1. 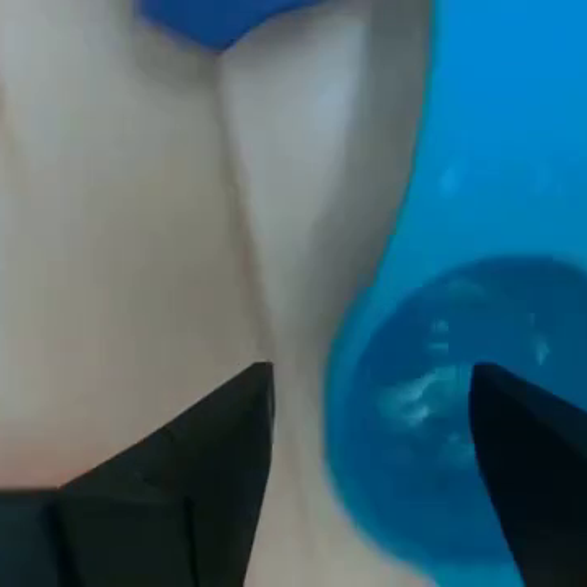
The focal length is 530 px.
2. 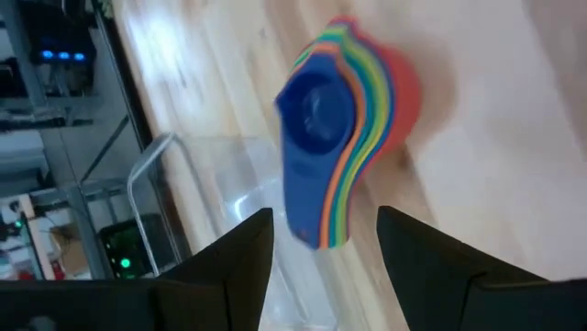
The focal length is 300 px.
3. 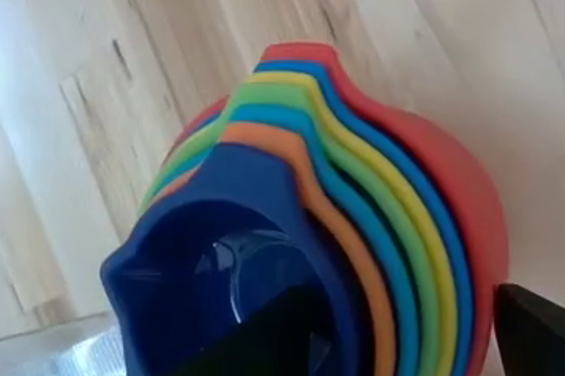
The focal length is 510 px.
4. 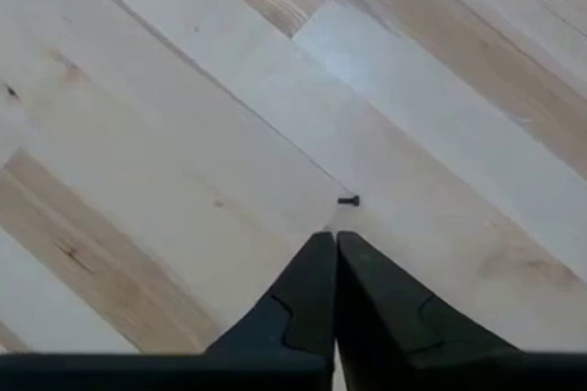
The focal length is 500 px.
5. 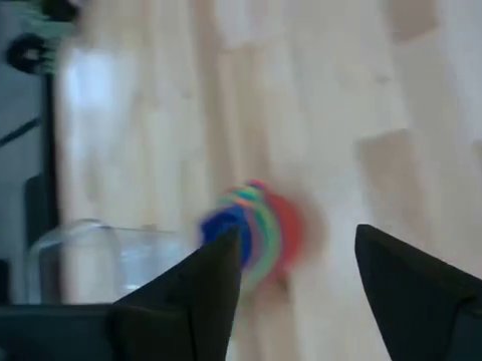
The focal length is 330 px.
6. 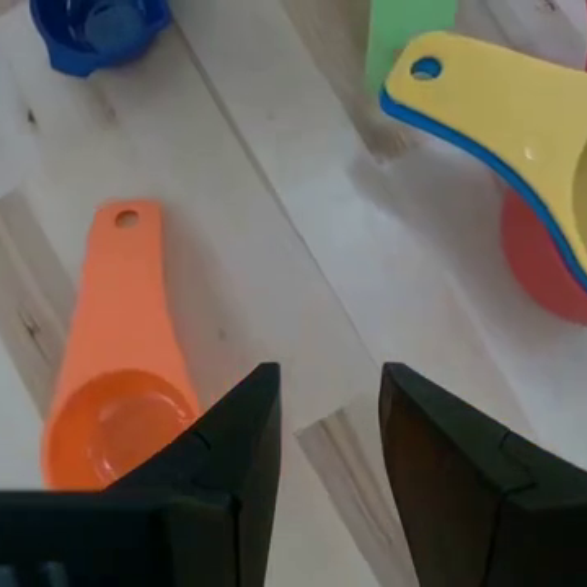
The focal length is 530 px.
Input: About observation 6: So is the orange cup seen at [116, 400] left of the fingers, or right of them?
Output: left
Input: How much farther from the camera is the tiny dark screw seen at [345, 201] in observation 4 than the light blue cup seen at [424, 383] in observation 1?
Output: 152 millimeters
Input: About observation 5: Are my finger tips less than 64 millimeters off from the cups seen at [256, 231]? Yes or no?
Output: no
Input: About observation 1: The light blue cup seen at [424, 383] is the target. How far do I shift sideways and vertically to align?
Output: right: 9 millimeters, then up: 0 millimeters
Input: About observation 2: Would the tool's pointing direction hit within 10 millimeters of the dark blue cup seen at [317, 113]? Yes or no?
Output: no
